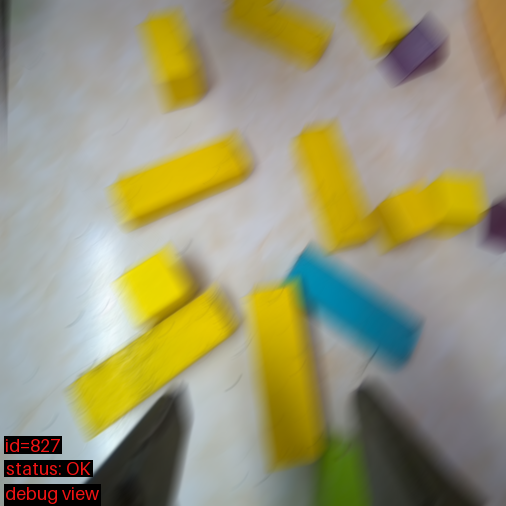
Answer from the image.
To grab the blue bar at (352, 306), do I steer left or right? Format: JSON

{"value": "right"}

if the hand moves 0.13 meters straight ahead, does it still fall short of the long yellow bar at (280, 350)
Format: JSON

{"value": false}

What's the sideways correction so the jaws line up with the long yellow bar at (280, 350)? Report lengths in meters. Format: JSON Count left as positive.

{"left_m": -0.005}

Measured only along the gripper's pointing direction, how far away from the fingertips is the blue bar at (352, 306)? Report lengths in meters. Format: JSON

{"value_m": 0.086}

